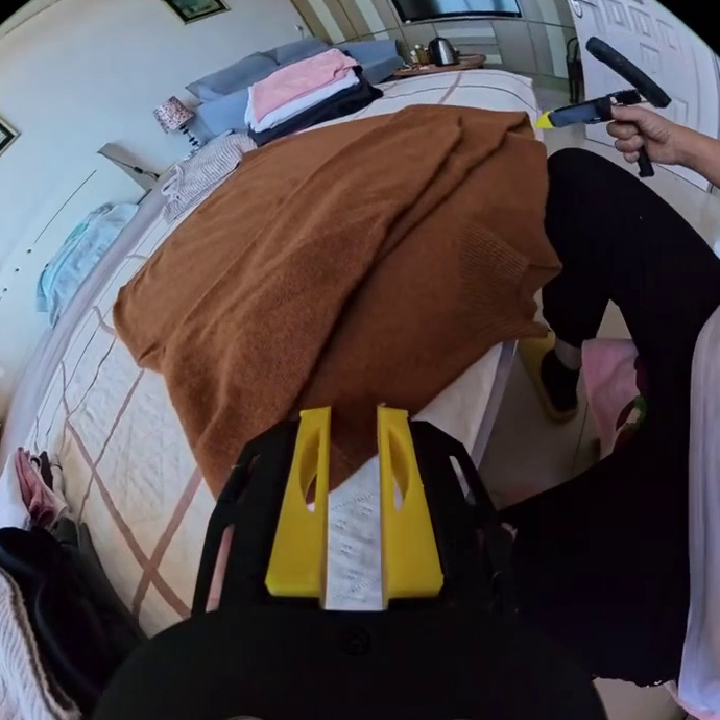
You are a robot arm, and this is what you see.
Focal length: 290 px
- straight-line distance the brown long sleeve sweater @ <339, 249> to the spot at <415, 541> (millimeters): 223
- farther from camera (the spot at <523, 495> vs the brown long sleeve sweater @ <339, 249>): spot at <523, 495>
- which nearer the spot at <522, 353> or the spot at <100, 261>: spot at <522, 353>
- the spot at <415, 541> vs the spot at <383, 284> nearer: spot at <415, 541>
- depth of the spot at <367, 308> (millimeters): 221
